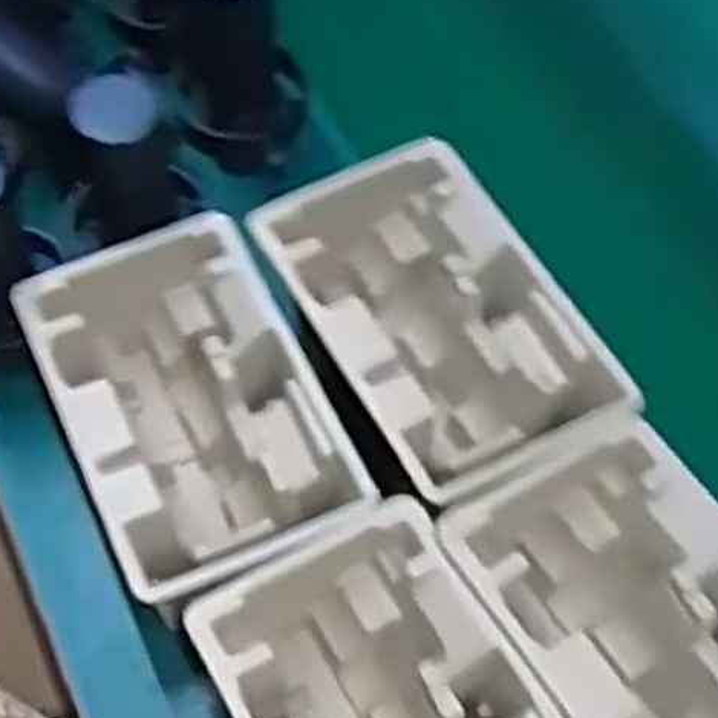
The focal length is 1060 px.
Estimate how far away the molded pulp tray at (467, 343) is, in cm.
67.2
